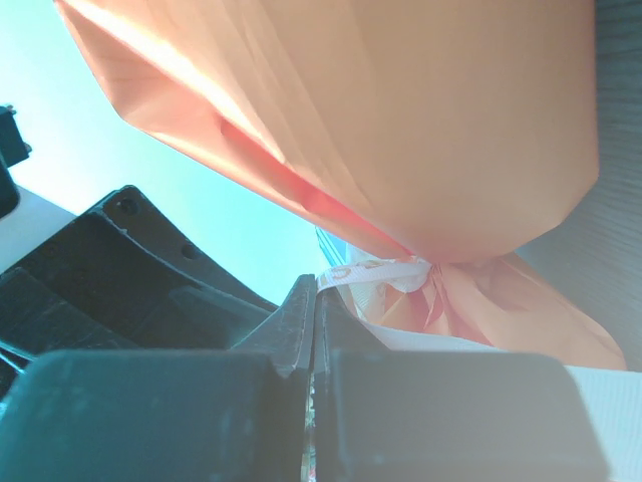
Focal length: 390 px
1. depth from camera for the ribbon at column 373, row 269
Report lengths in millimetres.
Roughly 118 millimetres.
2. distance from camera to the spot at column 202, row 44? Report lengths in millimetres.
Close to 64 millimetres.
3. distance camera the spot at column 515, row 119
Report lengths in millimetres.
The spot at column 515, row 119 sits about 73 millimetres away.
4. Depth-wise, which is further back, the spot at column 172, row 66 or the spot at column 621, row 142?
The spot at column 621, row 142 is more distant.
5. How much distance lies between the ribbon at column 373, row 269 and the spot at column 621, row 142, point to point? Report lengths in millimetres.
They're about 69 millimetres apart.
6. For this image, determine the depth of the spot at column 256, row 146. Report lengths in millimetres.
94 millimetres from the camera.
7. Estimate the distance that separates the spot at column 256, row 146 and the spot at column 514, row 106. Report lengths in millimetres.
Best guess: 56 millimetres.
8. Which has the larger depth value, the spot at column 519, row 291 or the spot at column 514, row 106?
the spot at column 519, row 291
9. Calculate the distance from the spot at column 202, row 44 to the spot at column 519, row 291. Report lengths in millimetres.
roughly 101 millimetres
